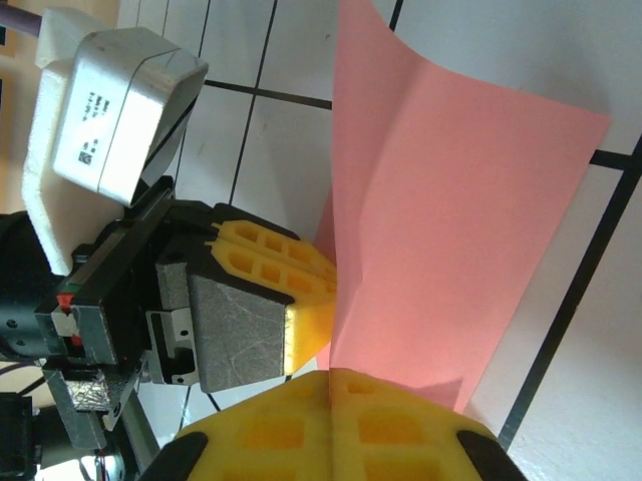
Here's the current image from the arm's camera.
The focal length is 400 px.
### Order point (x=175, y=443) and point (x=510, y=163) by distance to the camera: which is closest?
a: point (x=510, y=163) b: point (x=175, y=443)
b

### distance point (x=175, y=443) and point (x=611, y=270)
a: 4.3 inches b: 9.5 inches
a

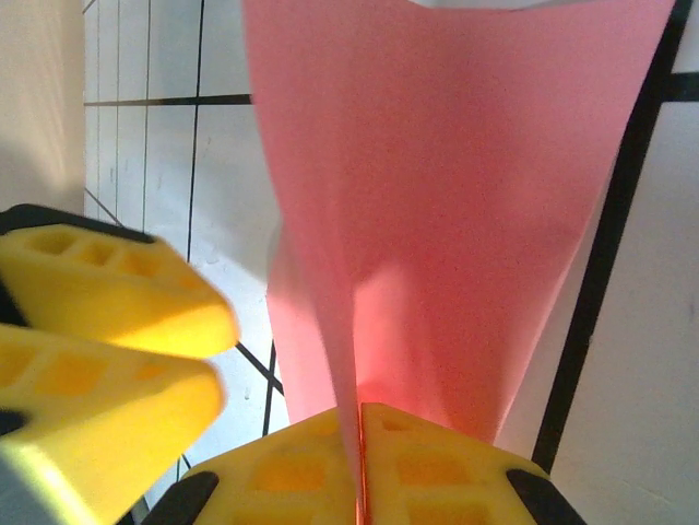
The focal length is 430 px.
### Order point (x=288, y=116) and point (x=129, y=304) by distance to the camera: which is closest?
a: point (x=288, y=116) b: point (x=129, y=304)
b

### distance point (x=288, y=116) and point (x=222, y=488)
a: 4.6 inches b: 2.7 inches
a

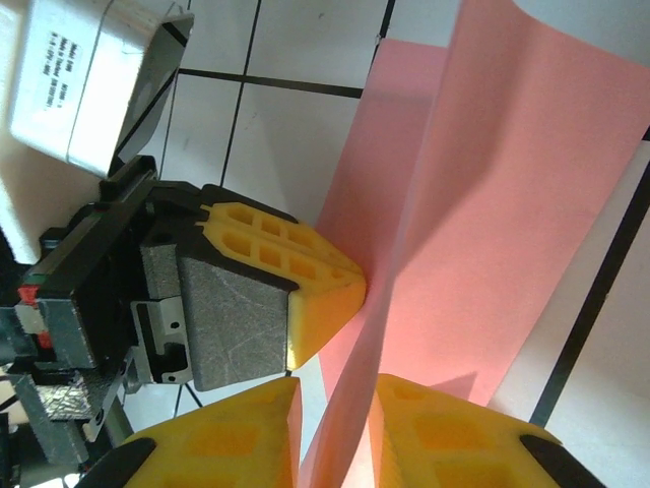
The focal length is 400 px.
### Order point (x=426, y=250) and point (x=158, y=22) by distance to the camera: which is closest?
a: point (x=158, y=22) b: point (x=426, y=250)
a

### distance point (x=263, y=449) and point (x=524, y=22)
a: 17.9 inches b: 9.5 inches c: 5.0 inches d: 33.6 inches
c

